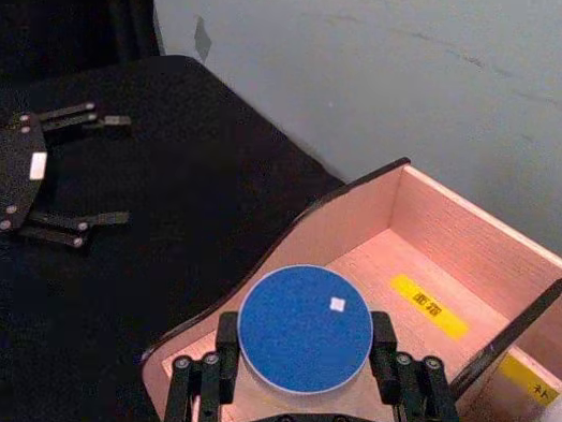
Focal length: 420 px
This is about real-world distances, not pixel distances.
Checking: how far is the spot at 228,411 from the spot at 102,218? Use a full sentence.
Measured point to point, the spot at 228,411 and the spot at 102,218 are 13.5cm apart.
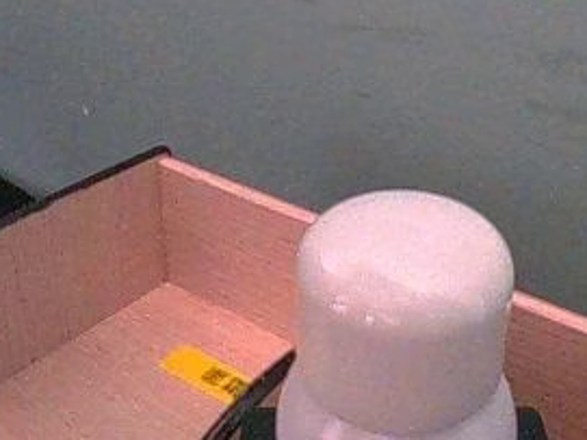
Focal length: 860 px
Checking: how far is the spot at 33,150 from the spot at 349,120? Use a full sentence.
Measured point to point, the spot at 33,150 and the spot at 349,120 are 28.2cm apart.
